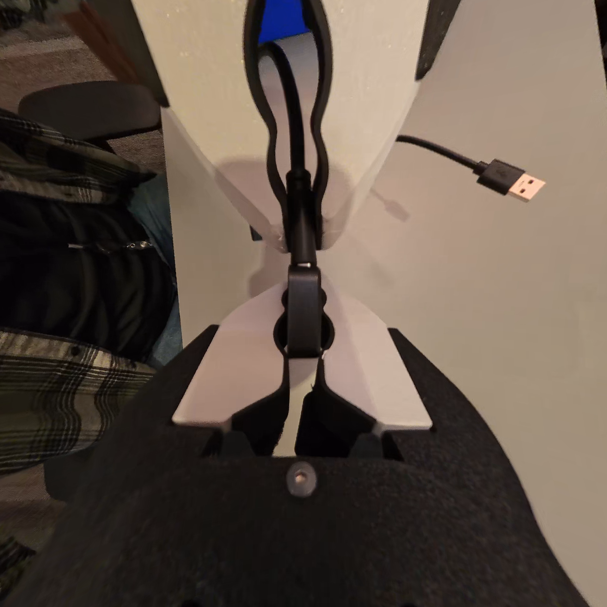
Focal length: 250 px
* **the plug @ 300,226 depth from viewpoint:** 8.8 cm
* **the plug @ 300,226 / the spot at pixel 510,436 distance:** 39.6 cm
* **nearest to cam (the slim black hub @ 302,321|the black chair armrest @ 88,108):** the slim black hub
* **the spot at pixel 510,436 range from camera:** 31.8 cm
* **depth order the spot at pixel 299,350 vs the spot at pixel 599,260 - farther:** the spot at pixel 599,260
